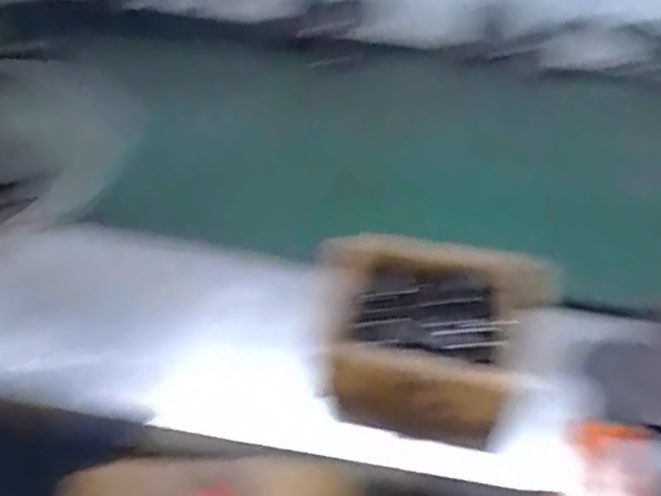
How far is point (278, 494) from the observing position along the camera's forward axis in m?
0.415

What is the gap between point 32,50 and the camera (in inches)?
40.72

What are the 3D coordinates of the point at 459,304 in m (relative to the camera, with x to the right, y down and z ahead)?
(0.117, 0.051, 0.557)

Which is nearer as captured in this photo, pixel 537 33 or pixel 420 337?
pixel 420 337

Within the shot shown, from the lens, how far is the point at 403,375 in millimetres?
499

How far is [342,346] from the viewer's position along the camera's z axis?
501mm

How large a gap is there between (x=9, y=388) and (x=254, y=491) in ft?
1.414

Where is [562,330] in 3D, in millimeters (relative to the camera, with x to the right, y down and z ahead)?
(230, 81, 601)

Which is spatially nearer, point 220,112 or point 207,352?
point 207,352

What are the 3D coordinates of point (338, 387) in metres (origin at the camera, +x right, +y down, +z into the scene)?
(0.007, 0.116, 0.521)

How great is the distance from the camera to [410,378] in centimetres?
50.1

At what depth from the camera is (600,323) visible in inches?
23.96

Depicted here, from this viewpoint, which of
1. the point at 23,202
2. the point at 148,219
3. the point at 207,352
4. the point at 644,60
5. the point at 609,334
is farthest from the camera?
the point at 644,60

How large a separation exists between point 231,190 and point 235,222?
0.074 m

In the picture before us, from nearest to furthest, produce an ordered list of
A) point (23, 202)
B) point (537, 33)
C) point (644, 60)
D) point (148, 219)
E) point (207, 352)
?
point (23, 202)
point (207, 352)
point (148, 219)
point (644, 60)
point (537, 33)

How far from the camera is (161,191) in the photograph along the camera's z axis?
914 millimetres

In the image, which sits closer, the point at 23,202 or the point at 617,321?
the point at 617,321

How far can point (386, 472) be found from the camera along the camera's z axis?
0.490 meters

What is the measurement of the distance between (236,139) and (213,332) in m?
0.330

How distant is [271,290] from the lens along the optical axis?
0.833 metres

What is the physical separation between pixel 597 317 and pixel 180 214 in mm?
637

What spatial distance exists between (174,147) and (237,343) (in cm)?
28.8

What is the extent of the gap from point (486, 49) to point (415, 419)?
2.672ft
